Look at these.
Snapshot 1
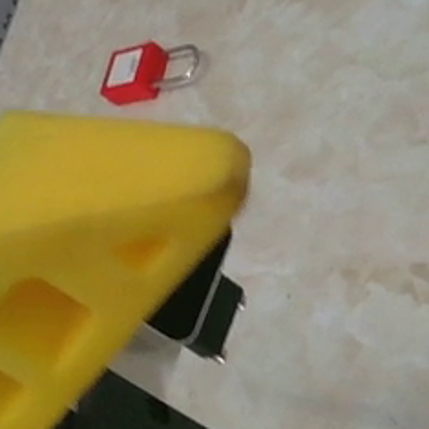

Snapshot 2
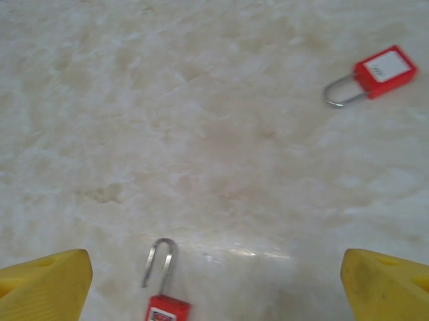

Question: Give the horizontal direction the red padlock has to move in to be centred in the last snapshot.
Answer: Left

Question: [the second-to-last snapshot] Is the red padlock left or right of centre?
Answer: Left

